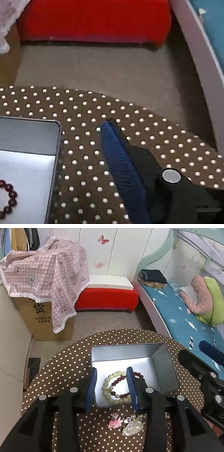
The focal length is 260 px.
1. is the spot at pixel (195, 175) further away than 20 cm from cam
Yes.
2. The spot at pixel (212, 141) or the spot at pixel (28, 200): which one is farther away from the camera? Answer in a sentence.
My answer is the spot at pixel (212, 141).
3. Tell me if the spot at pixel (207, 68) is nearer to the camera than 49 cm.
No.
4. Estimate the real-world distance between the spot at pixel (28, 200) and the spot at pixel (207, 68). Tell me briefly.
Approximately 83.0 cm.
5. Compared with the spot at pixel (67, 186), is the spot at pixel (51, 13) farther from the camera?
Yes.
